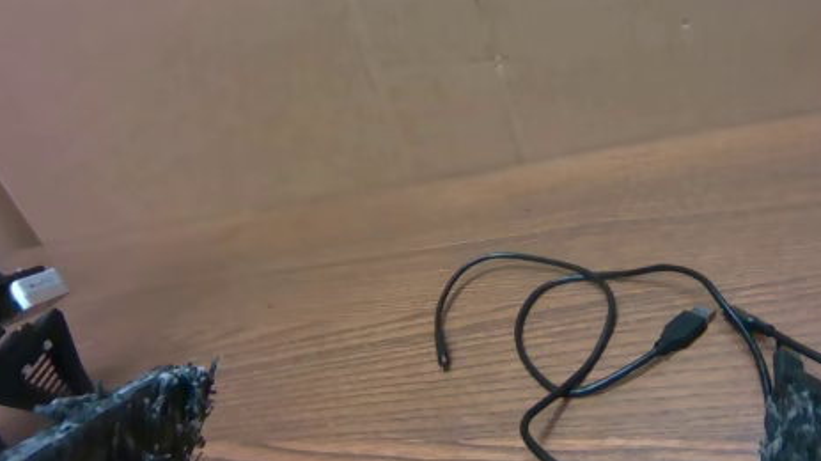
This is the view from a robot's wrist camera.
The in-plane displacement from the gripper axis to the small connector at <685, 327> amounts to 5 in to the right and 6 in down.
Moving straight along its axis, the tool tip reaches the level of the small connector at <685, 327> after 8 in.
